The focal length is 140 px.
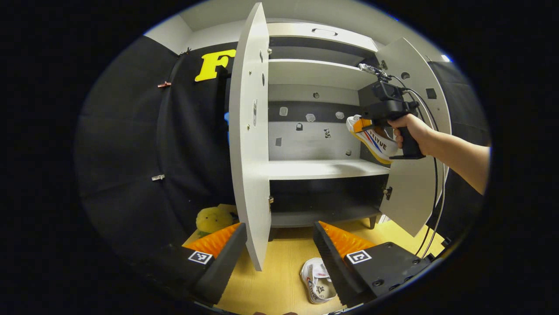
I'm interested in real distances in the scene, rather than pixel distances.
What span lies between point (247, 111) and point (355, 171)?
0.410m

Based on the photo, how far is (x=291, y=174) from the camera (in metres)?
0.415

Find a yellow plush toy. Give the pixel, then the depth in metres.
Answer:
(213, 218), 0.472 metres

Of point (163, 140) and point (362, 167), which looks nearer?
point (362, 167)

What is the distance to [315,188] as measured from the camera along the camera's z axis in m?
0.686

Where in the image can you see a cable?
(436,183)

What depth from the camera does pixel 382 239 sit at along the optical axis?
1.189 ft

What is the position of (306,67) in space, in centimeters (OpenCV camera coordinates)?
(10.7, -40.1, 42.3)

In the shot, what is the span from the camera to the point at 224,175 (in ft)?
2.665

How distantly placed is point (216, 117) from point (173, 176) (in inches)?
21.42

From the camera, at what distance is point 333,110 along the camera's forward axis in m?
0.633

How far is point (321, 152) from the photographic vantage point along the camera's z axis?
2.207ft

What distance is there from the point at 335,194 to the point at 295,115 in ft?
1.571

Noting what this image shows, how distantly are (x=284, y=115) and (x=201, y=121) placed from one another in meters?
0.520

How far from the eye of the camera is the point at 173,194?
0.721 m

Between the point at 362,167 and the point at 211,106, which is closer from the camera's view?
the point at 362,167

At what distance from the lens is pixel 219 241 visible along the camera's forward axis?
97 mm

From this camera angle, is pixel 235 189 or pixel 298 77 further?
pixel 298 77

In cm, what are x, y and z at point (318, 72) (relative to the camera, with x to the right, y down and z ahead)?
(16.4, -40.7, 46.0)
